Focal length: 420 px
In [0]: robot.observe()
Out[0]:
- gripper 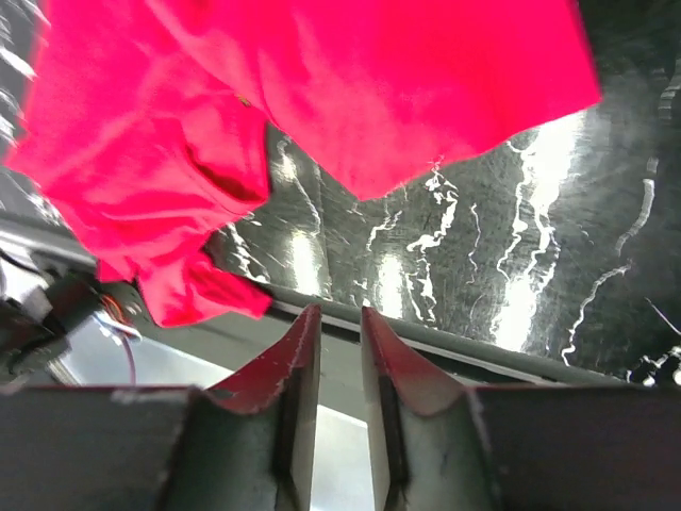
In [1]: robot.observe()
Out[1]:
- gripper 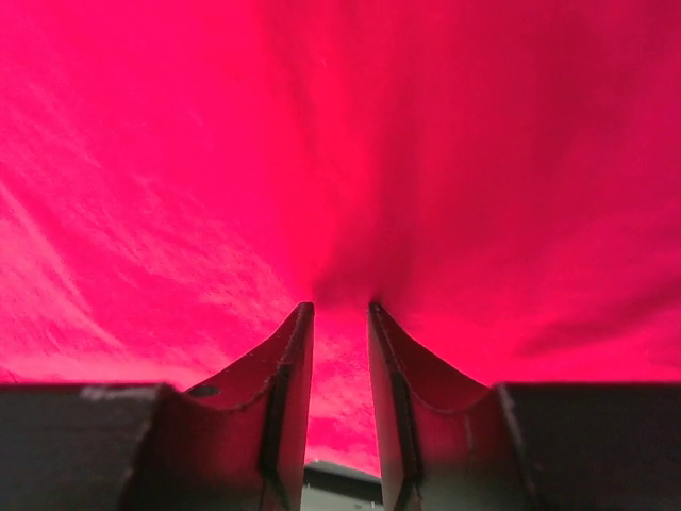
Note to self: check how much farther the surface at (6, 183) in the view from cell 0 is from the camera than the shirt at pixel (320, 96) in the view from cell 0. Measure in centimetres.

26.8

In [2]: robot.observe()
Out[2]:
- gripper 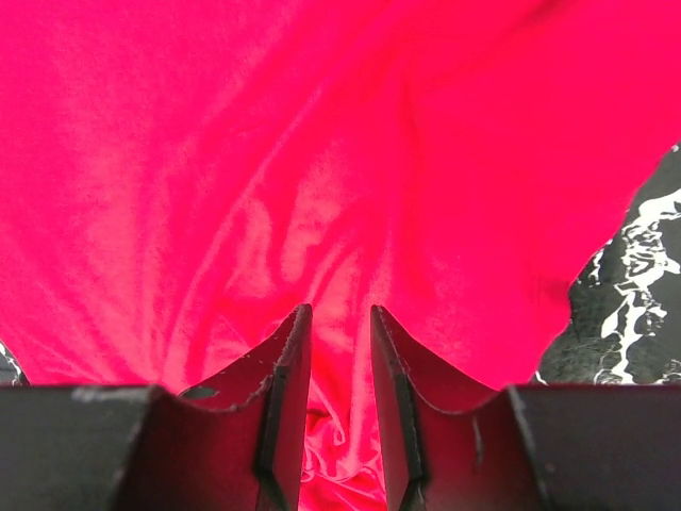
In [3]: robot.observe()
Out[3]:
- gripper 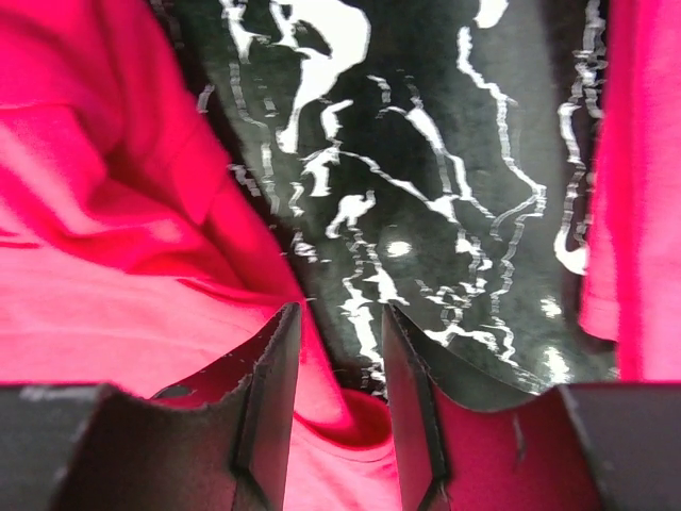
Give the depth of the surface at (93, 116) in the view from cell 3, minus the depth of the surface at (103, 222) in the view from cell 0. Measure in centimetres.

-26.1

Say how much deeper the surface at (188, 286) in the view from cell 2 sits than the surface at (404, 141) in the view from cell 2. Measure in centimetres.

7.8

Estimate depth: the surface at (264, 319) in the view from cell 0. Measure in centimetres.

40.2

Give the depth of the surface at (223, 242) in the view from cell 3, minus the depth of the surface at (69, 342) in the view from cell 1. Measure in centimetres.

-6.6

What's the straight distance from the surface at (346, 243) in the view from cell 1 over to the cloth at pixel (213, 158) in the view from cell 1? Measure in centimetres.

4.8

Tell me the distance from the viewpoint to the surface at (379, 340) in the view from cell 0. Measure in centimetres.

10.8

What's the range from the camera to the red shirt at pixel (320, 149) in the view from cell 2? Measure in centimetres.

21.8

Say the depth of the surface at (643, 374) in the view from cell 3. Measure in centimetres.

16.2

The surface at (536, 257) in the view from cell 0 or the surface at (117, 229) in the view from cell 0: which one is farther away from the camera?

surface at (117, 229) in the view from cell 0

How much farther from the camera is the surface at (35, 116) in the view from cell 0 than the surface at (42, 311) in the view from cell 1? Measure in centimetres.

9.7

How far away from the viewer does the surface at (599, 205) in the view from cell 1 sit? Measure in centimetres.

10.1

